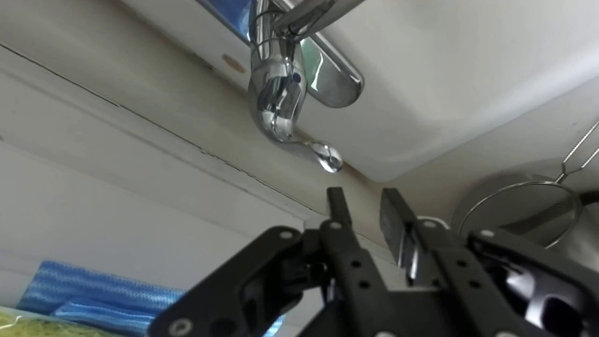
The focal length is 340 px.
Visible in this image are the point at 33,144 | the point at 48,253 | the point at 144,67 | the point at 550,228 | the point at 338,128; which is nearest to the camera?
the point at 48,253

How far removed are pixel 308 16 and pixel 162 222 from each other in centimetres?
19.8

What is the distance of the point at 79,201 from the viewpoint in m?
0.241

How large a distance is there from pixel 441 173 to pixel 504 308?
50.9 cm

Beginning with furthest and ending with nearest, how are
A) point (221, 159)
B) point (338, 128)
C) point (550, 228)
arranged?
point (550, 228) > point (338, 128) > point (221, 159)

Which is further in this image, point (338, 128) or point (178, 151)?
point (338, 128)

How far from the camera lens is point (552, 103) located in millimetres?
447

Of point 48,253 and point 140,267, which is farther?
point 140,267

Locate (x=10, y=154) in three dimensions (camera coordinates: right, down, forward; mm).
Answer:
(-187, -10, 221)

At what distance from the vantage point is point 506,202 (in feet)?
2.069

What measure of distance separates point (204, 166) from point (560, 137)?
50.0 centimetres

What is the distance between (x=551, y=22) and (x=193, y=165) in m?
0.403

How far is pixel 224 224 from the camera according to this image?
332 mm

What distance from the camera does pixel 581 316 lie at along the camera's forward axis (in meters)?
0.093

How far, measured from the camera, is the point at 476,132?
1.572 feet

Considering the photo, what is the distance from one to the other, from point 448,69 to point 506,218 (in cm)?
43.1

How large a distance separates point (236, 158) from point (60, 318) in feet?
0.736

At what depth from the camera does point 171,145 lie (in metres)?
0.319

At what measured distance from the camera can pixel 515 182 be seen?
1.817ft

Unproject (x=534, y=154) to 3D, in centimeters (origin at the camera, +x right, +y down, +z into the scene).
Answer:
(35.6, -2.5, 52.5)

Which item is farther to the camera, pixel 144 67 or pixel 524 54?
pixel 524 54

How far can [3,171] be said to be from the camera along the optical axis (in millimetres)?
215

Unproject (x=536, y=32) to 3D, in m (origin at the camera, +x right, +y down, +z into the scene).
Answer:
(0.257, -0.151, 0.374)
